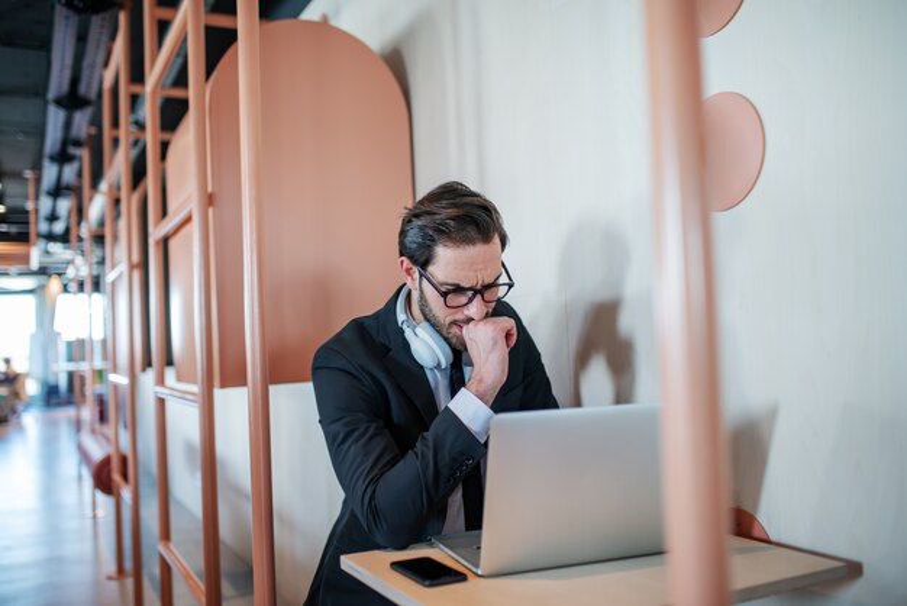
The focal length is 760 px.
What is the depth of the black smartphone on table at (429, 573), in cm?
116.5
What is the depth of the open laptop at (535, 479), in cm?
117.3
